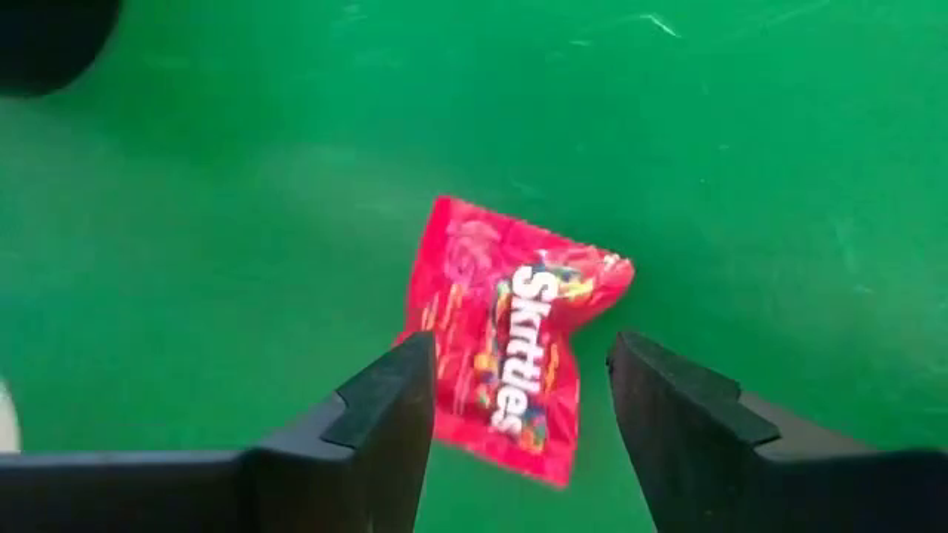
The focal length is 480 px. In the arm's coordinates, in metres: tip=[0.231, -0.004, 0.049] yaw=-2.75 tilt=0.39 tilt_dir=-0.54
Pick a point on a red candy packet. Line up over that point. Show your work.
Red candy packet: pixel (511, 348)
Where the gripper would land: (548, 319)
Error right in the picture ≈ -0.011 m
Error up in the picture ≈ -0.009 m
Picture right, in the arm's axes = (cos(yaw), sin(yaw)) = (cos(-2.75), sin(-2.75)) = (-0.924, -0.382)
Picture up, in the arm's axes = (-sin(yaw), cos(yaw)) = (0.382, -0.924)
Move = error right * picture right + error up * picture up = -0.011 * (-0.924, -0.382) + (-0.009) * (0.382, -0.924) = (0.007, 0.013) m
New position = tip + move = (0.231, -0.004) + (0.007, 0.013) = (0.238, 0.009) m
Length of the move = sqrt(0.007^2 + 0.013^2) = 0.015 m
Lined up to begin with (within 0.02 m)? 0.015 < 0.02, so yes
